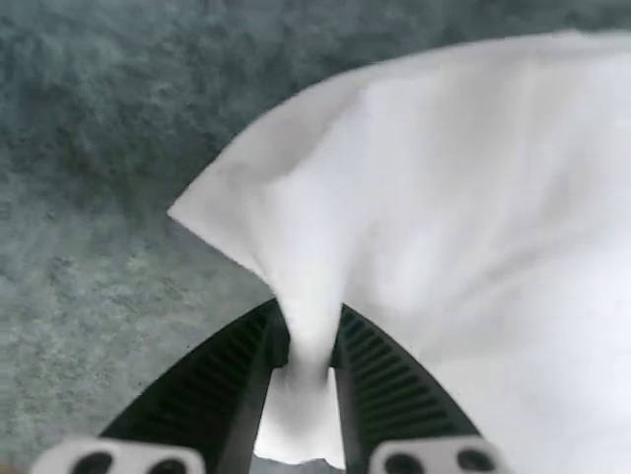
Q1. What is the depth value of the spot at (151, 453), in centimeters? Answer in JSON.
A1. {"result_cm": 7.3}

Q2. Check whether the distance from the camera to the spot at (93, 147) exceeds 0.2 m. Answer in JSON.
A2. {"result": false}

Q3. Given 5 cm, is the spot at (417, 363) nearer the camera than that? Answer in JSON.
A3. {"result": false}

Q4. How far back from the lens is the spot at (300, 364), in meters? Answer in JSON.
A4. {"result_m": 0.124}

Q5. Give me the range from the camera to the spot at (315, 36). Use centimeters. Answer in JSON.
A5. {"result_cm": 9.7}

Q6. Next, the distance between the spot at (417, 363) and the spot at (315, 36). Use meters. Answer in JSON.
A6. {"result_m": 0.077}

